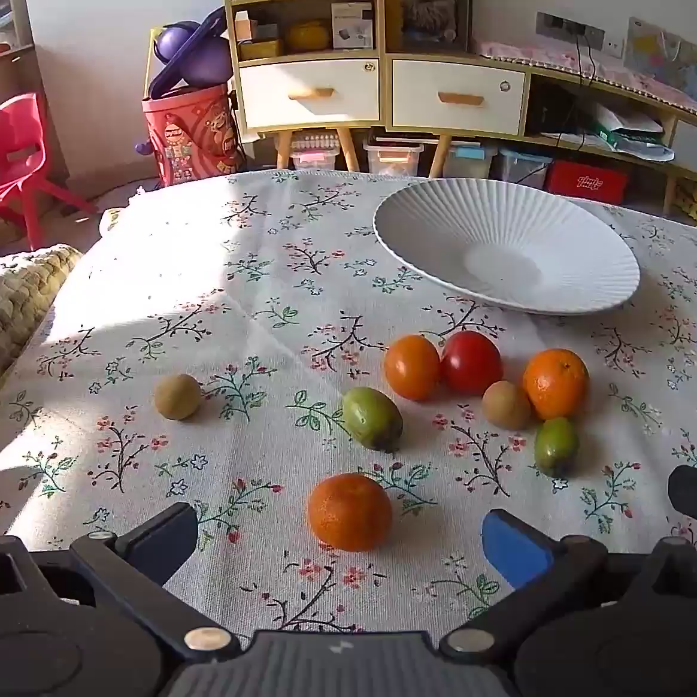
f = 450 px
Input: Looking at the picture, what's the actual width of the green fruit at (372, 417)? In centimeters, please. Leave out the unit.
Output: 3.2
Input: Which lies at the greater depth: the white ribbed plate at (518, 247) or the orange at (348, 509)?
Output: white ribbed plate
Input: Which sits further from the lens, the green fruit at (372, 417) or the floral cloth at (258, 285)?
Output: floral cloth
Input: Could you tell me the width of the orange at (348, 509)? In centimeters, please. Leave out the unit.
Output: 3.7
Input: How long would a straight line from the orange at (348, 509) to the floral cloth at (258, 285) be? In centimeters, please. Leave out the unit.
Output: 21.2
